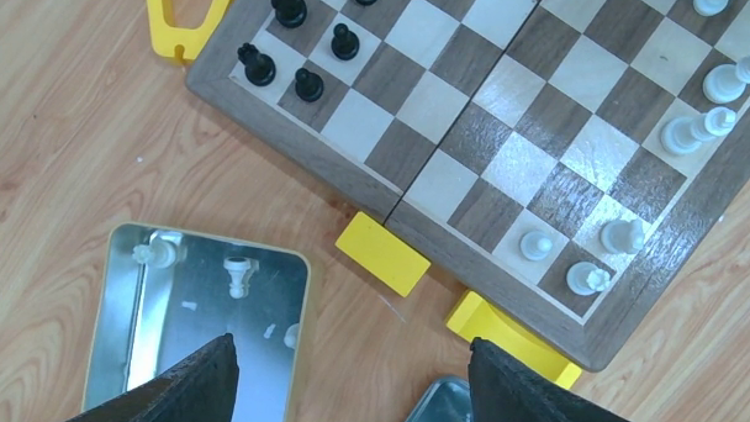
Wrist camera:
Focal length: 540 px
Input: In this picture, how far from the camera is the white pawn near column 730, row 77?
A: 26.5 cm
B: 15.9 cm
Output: A
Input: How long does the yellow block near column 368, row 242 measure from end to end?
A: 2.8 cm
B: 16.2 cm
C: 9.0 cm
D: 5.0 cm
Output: D
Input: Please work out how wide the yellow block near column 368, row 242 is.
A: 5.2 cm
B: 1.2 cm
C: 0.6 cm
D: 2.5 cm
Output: D
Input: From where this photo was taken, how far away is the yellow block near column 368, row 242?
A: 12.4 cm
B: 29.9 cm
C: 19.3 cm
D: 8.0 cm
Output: B
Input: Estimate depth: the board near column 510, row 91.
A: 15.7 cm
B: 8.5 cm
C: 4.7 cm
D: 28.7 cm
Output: D
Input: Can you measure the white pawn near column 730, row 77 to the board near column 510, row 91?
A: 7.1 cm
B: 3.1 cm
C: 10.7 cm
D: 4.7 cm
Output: C
